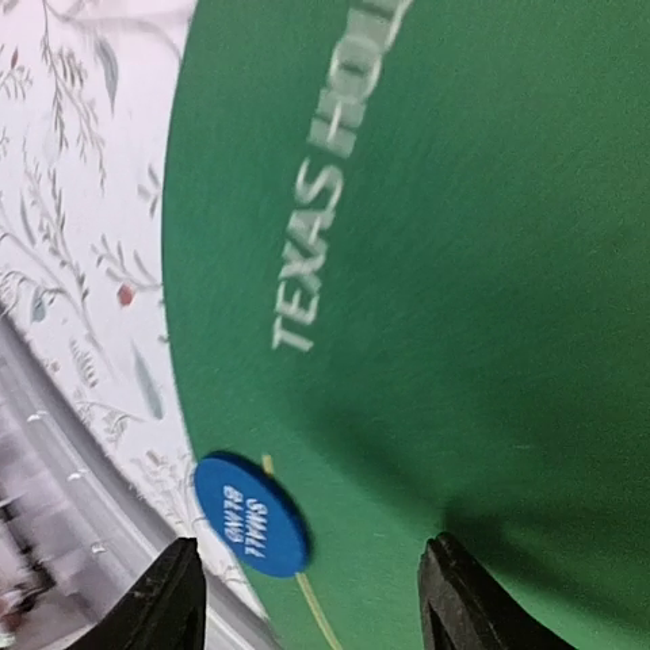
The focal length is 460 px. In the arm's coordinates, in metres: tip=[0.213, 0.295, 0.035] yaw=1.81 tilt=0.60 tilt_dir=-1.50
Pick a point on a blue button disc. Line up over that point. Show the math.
Blue button disc: at (247, 508)
Where the gripper would land: (357, 506)
Error right in the picture ≈ -0.037 m
Error up in the picture ≈ -0.019 m
Picture right, in the arm's axes = (cos(yaw), sin(yaw)) = (cos(1.81), sin(1.81)) = (-0.237, 0.972)
Picture up, in the arm's axes = (-sin(yaw), cos(yaw)) = (-0.972, -0.237)
Move = error right × picture right + error up × picture up = -0.037 × (-0.237, 0.972) + (-0.019) × (-0.972, -0.237) = (0.027, -0.031) m
Target = tip + move = (0.213, 0.295) + (0.027, -0.031) = (0.240, 0.264) m
Distance to move = √(0.027² + (-0.031)²) = 0.041 m
Lined up before moving (within 0.02 m)? 0.041 ≥ 0.02, so no
